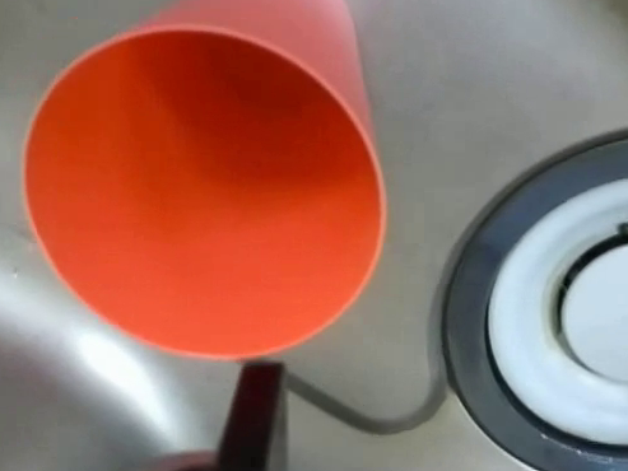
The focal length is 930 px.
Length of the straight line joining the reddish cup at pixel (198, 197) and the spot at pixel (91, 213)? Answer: about 5.8 cm
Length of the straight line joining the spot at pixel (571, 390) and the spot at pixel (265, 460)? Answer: about 36.0 cm
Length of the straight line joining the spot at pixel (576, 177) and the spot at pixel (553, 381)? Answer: about 11.6 cm
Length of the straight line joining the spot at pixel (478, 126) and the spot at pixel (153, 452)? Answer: about 21.3 cm
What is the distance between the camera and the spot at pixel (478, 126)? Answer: about 37.8 cm
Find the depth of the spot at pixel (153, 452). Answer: about 43.9 cm
